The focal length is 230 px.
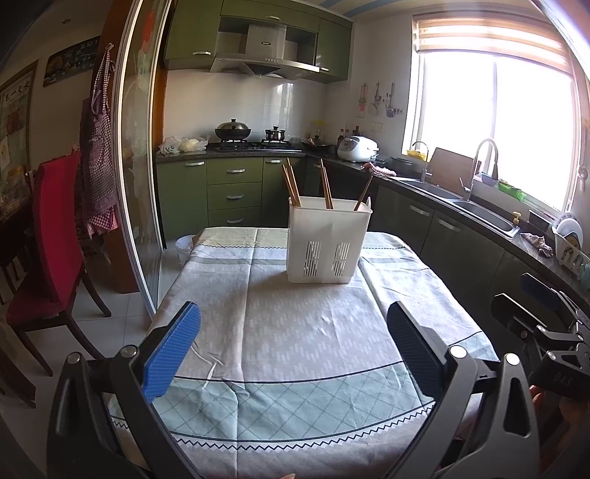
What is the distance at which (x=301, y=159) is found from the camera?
1.898 meters

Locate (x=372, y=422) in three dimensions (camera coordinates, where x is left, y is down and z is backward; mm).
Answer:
(-97, 221, -198)

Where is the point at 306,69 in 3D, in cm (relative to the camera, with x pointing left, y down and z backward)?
(-11.9, -150.6, -155.9)

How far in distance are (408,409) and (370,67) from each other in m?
2.423

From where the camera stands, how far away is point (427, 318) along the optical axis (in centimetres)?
36.6

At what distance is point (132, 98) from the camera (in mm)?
702

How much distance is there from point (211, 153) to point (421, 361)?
1.801 m

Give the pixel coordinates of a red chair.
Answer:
[55,236]

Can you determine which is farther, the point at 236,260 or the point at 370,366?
the point at 236,260

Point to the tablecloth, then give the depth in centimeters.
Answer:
[295, 332], 33.3 centimeters

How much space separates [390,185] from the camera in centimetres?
114.6

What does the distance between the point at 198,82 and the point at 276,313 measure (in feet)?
7.368

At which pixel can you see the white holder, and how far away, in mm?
(328, 241), 398 mm

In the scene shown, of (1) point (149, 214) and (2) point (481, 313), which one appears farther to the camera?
(1) point (149, 214)

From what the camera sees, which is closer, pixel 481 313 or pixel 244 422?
pixel 244 422

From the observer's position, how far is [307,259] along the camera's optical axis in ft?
1.356

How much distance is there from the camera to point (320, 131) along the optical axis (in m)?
2.332

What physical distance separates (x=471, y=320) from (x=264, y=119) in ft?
7.712

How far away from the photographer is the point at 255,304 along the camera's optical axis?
0.378 metres

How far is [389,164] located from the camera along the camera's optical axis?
1541 millimetres
